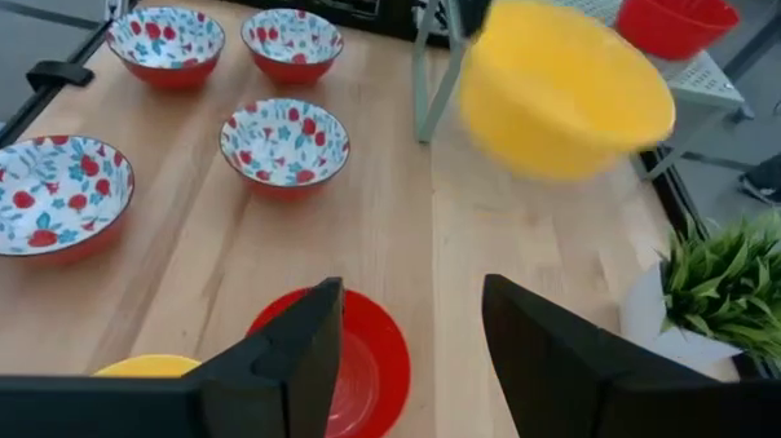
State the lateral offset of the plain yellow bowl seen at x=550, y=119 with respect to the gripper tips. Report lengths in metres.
right by 0.072 metres
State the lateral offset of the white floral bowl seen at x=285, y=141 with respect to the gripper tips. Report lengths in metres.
left by 0.100 metres
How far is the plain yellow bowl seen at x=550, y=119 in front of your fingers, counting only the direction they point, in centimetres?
9.9 centimetres
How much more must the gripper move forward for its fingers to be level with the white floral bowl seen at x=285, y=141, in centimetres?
34.6 centimetres
